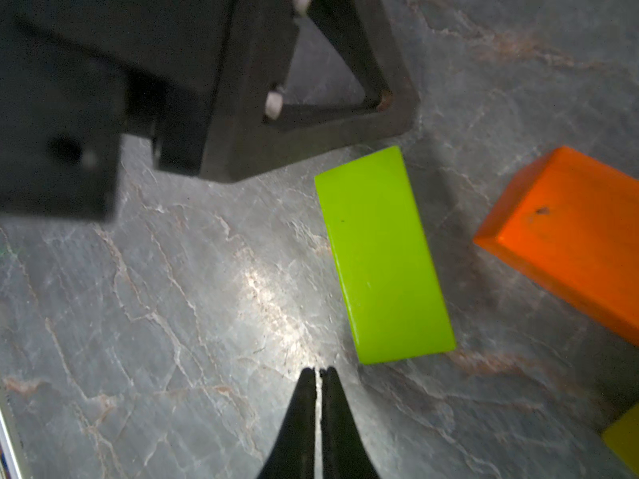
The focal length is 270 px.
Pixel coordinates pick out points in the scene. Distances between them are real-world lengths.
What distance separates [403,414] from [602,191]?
9.4 centimetres

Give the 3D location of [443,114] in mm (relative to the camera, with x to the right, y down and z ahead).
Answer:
(50, -47, 108)

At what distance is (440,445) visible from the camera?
10.6cm

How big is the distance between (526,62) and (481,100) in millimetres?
19

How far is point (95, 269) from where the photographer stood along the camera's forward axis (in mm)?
158

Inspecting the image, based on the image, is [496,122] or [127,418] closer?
[496,122]

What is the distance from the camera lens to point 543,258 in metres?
0.07

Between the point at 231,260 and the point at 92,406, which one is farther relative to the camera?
the point at 92,406

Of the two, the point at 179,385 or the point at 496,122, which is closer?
the point at 496,122

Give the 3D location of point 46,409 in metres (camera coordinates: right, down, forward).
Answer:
(-0.172, 0.100, 0.167)

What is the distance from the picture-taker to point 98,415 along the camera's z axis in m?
0.15

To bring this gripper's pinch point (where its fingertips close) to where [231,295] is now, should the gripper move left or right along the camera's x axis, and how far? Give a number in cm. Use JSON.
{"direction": "left", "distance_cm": 4.2}

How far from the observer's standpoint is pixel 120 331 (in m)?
0.15

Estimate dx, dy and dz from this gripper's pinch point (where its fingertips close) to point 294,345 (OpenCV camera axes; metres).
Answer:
(-0.010, -0.004, 0.026)

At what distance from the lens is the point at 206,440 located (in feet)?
0.44

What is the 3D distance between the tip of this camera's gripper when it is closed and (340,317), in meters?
0.03

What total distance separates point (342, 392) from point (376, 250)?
4.1cm

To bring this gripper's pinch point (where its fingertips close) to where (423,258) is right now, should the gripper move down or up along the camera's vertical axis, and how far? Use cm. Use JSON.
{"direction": "up", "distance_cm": 4.4}

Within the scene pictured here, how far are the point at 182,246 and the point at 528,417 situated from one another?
16.2 centimetres

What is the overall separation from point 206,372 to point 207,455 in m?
0.04

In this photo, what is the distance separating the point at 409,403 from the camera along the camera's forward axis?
0.357 feet

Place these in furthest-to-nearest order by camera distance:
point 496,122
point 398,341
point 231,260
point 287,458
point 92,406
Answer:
point 92,406, point 231,260, point 496,122, point 398,341, point 287,458

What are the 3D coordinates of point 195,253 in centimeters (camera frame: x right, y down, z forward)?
(-6.4, 0.7, 13.8)

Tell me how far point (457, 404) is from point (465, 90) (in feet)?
0.37

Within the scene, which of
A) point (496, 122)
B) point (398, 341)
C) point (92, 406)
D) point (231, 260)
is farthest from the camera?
point (92, 406)

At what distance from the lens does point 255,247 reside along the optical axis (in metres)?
0.13

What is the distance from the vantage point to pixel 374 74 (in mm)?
85
